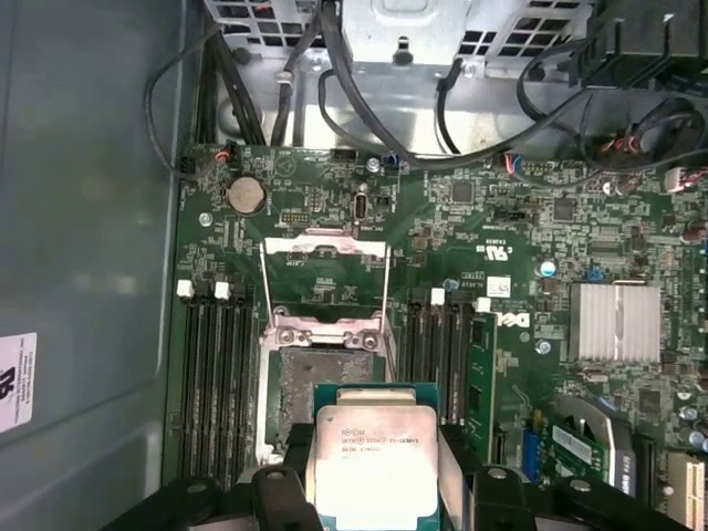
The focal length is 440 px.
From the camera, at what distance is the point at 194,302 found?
24.2 centimetres

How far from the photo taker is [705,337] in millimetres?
244

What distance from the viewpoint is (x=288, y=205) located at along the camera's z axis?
0.25 m

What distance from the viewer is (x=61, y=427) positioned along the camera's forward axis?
0.536ft

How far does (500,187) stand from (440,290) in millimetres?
73

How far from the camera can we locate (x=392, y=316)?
0.25m

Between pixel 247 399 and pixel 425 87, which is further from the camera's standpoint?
pixel 425 87

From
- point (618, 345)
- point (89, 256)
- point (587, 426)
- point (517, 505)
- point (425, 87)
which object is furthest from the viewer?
point (425, 87)

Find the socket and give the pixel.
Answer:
[323,382]

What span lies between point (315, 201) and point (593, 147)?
0.539 ft

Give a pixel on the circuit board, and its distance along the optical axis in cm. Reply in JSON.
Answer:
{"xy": [498, 237], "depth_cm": 24.9}

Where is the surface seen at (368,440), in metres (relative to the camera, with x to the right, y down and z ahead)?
(0.006, 0.060, 0.155)

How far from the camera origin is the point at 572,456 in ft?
0.65

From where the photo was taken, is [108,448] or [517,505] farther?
[108,448]

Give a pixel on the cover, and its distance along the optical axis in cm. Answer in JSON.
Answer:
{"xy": [325, 242], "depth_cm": 24.8}

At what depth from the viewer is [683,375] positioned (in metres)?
0.24

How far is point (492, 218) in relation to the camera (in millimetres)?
249

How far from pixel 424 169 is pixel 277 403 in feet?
0.50

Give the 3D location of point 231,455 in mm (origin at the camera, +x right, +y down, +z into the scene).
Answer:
(-67, 103, 244)

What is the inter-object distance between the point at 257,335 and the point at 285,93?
147 mm
